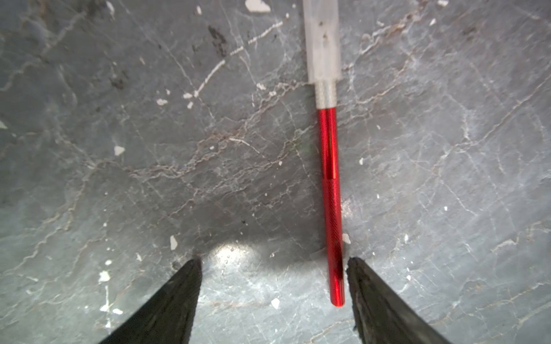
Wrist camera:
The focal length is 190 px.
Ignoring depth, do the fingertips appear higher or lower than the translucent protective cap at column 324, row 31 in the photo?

lower

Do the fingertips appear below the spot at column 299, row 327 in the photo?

no

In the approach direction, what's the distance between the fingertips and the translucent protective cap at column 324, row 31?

2.4 centimetres

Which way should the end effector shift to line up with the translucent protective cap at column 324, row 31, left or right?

right

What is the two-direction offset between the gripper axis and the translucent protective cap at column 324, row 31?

right 1.9 centimetres, up 9.7 centimetres

